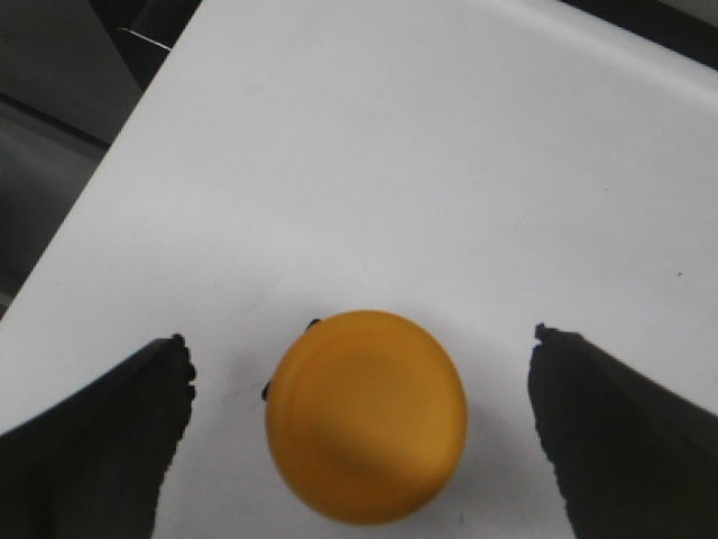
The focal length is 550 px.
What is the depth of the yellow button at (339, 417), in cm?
10.4
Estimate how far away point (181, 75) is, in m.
0.200
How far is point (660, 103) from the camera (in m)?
0.214
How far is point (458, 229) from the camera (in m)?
0.194
